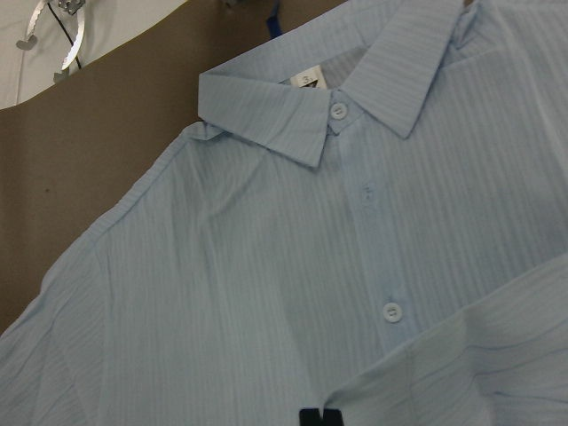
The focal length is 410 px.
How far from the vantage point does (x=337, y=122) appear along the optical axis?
30.6 cm

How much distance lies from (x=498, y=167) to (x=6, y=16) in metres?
0.809

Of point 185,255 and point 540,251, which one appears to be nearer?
point 540,251

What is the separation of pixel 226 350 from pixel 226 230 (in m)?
0.092

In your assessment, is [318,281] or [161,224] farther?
[161,224]

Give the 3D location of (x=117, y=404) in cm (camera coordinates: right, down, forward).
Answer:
(-14.0, 16.1, 34.2)

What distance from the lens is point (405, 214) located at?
27.7 centimetres

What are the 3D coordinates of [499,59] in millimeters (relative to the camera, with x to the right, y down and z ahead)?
(140, -99, 268)

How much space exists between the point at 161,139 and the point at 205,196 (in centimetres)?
7.6

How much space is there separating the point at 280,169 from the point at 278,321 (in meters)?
0.115

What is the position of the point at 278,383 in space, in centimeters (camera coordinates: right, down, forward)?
(-0.5, 12.1, 28.9)

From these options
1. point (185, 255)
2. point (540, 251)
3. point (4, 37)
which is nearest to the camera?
point (540, 251)

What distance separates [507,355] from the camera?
0.219 metres

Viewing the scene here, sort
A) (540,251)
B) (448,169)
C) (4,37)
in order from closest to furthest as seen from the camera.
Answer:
(540,251), (448,169), (4,37)

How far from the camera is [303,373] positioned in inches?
11.16

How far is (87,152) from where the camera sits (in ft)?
1.341

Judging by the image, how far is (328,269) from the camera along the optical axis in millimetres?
291

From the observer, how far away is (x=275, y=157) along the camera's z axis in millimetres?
323

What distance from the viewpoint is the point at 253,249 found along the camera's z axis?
0.317 m

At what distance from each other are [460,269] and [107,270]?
0.295 meters

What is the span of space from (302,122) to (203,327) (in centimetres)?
17.7

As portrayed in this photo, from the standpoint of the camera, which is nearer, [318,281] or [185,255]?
[318,281]

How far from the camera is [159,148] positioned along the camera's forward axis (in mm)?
373
